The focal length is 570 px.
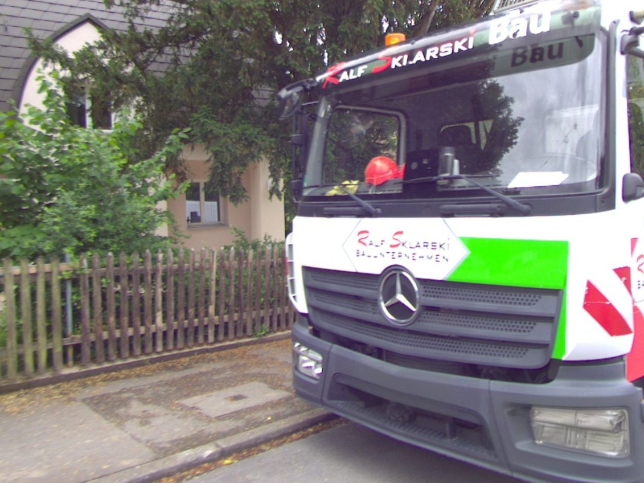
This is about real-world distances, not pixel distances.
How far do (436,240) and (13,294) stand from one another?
3.50 metres

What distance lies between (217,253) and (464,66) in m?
3.42

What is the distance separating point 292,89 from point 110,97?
225 inches

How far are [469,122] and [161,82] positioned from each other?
4.80 m

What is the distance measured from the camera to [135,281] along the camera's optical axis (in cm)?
530

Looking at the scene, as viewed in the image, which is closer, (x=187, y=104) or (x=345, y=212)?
(x=345, y=212)

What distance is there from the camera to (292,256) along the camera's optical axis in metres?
3.90

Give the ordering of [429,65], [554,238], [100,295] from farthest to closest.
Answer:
[100,295]
[429,65]
[554,238]

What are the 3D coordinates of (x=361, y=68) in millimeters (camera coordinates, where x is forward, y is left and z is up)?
(3367, -245, 1010)

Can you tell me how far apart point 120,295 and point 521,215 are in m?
3.90

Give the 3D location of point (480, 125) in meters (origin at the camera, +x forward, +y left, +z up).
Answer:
(4.33, -1.25, 0.87)

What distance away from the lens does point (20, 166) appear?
597cm

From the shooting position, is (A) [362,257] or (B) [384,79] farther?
(B) [384,79]

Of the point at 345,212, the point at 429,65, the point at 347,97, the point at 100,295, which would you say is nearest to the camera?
the point at 429,65

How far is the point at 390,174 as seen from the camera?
3286mm

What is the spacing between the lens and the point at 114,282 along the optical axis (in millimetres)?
5176

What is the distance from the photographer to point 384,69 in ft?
11.0

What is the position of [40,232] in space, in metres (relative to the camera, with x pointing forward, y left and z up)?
(5.19, 2.52, 0.09)

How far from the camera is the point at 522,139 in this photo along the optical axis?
3996mm

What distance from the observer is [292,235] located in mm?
3904

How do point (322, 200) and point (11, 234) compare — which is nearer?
point (322, 200)

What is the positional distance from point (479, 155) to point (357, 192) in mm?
1326

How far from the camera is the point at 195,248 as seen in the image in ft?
18.5
